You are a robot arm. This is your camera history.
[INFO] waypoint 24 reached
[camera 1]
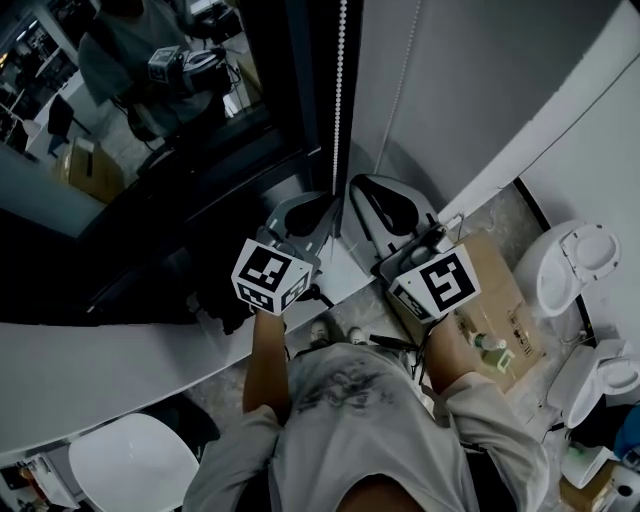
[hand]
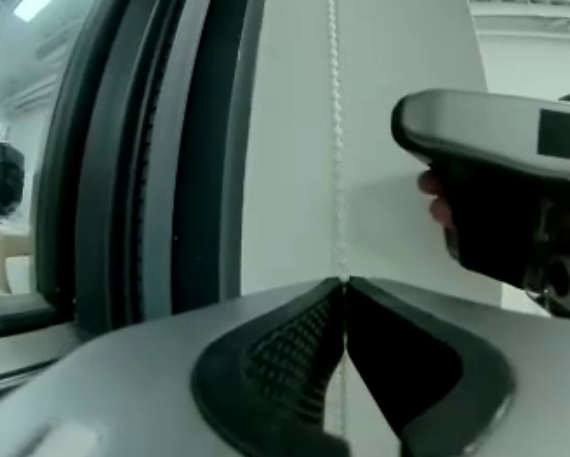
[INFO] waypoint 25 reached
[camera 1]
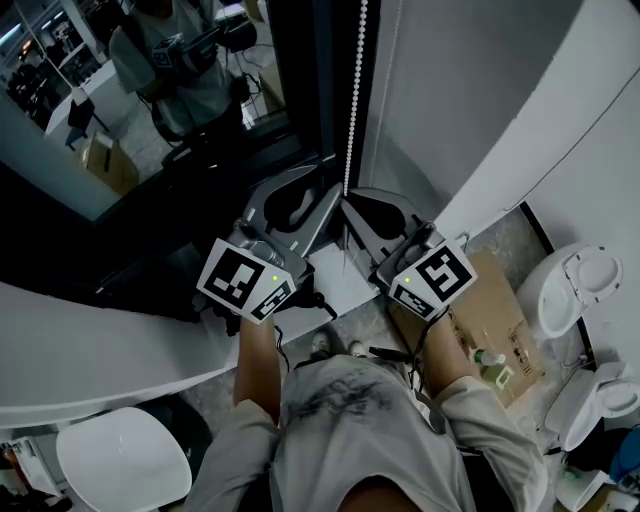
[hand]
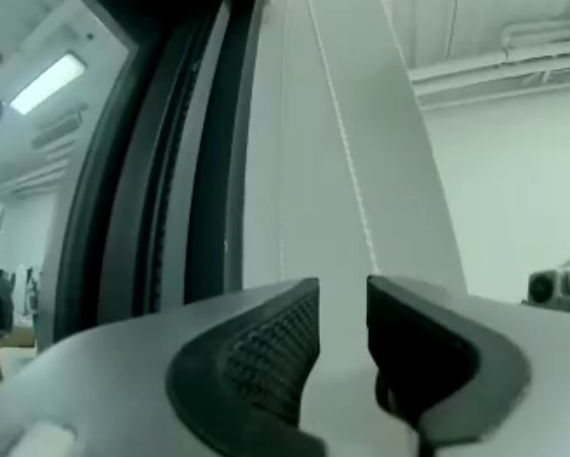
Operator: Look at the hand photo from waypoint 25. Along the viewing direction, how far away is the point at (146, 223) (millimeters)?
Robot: The camera is 265 millimetres from the point at (146, 223).
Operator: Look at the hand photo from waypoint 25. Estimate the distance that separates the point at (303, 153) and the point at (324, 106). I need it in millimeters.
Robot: 71 millimetres
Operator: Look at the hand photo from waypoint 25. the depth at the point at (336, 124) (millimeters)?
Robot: 297 millimetres or so.
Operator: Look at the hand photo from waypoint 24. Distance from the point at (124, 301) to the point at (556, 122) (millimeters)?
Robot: I'd say 291 millimetres.
